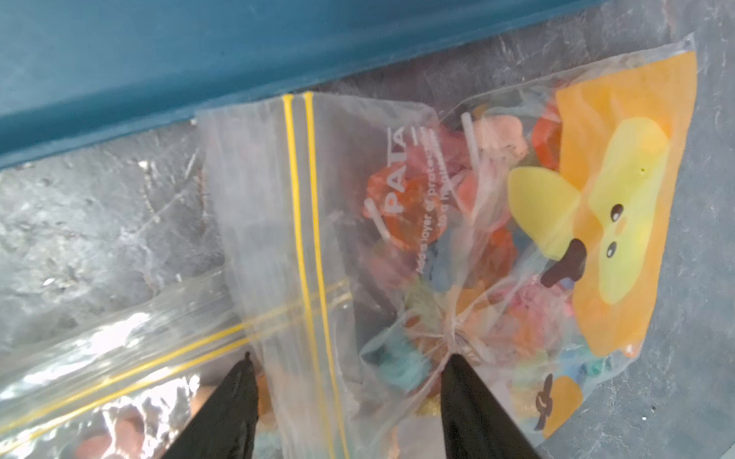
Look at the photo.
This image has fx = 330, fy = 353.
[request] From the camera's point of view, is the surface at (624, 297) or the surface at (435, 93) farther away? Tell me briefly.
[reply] The surface at (624, 297) is farther.
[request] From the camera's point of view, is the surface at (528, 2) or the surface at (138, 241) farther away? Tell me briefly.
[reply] The surface at (528, 2) is farther.
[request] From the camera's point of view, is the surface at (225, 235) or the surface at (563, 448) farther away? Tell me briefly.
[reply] The surface at (563, 448) is farther.
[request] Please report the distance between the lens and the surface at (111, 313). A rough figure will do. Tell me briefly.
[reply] Somewhere near 10 cm.
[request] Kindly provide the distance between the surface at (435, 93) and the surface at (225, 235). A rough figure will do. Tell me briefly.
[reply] Looks like 9 cm.
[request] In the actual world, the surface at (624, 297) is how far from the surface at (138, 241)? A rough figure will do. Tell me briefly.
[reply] 22 cm
